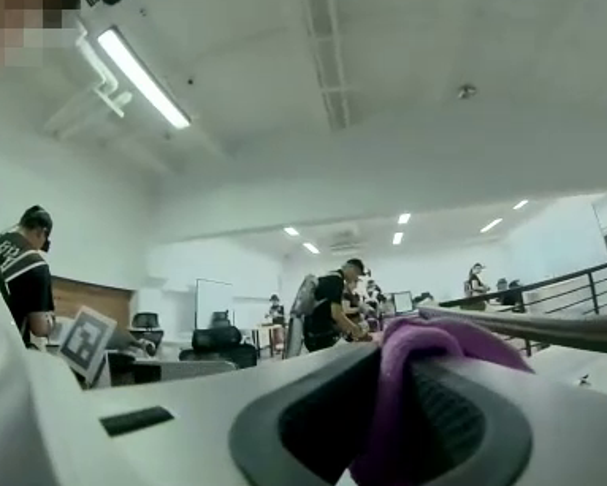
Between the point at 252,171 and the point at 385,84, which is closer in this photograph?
the point at 385,84

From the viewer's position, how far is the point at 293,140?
315.4 centimetres

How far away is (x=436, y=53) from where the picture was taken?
69.81 inches

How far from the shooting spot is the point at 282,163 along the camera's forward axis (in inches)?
124.39

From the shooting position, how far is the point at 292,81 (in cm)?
236.3

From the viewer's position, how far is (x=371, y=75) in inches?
87.14

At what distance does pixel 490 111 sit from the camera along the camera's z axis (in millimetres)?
2192

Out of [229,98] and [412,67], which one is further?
[229,98]

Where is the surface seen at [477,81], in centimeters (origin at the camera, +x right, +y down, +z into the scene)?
(193.5, -196.2, 194.8)

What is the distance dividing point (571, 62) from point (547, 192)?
1.75m

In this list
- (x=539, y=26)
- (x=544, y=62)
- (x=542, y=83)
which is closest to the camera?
(x=539, y=26)

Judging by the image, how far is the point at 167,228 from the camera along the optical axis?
3.72 metres

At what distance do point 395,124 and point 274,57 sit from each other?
1640mm

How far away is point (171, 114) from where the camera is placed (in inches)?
82.14

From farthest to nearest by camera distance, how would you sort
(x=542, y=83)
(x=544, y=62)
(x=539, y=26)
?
(x=542, y=83) > (x=544, y=62) > (x=539, y=26)

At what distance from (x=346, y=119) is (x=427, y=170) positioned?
1.21 meters

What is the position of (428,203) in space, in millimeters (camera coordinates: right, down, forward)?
(1437, -462, 2493)

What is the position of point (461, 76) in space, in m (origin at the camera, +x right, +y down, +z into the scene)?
(1.696, -1.960, 1.959)

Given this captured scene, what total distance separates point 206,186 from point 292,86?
1.90 meters

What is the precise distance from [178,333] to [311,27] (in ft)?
14.98

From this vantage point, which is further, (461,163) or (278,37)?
(461,163)

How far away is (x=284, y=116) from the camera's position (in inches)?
114.48

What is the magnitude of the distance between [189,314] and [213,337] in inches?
118.94
